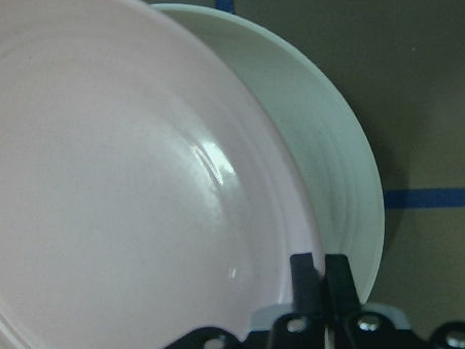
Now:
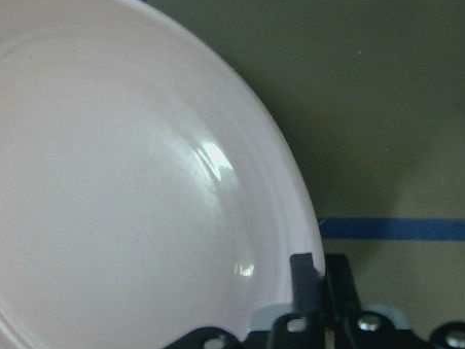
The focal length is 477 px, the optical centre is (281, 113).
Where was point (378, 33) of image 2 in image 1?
[430, 28]
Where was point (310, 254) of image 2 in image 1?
on the gripper
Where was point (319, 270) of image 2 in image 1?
on the gripper
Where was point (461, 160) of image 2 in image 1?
out of view
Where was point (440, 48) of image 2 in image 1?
out of view
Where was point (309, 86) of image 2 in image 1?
[371, 74]
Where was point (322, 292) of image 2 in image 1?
on the gripper
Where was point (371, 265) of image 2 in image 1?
[425, 228]
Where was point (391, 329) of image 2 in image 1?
on the gripper
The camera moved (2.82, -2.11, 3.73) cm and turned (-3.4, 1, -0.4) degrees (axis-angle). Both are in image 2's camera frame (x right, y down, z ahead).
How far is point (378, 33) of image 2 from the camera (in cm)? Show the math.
Same point in image 1: (430, 28)
Lens distortion: small
With the camera's turn undone = (430, 28) rotated by (3.4, -1, 0.4) degrees = (423, 0)
Parallax in x = 423 - 378 = 45 px
Pixels from centre = 423 - 281 = 142 px
Depth = (focal length · move right - pixels from centre · move ahead) / parallax = (477 · 2.82 - 142 · 3.73) / 45 = (1345.14 - 529.66) / 45 = 815.48 / 45 = 18.1 cm
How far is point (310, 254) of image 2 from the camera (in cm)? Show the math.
Same point in image 1: it moves with the camera, so can't triangulate
Estimated depth ≈ 15.7 cm
